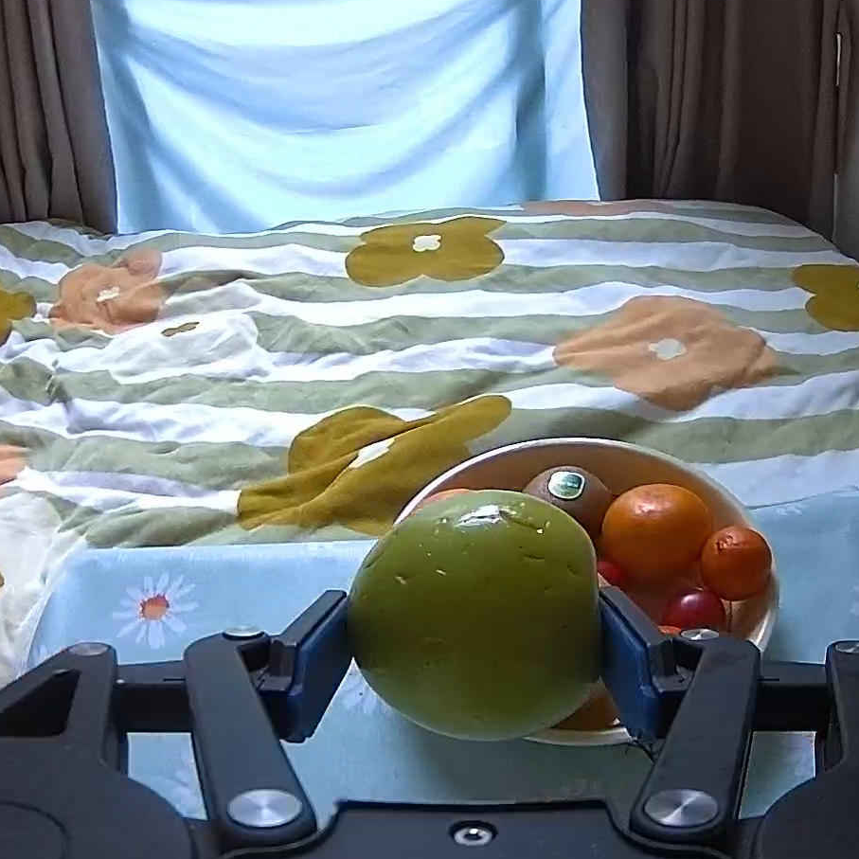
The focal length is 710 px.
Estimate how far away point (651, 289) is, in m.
1.020
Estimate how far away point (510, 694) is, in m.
0.123
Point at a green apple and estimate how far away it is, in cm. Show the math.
Pixel: (475, 602)
Edge pixels: (348, 615), (598, 615)
Apparent size = 598 - 348 = 250 px
True size ≈ 4.7 cm
Depth = focal length · true size / apparent size = 710 · 4.7 / 250 = 13.3 cm
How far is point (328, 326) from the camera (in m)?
0.990
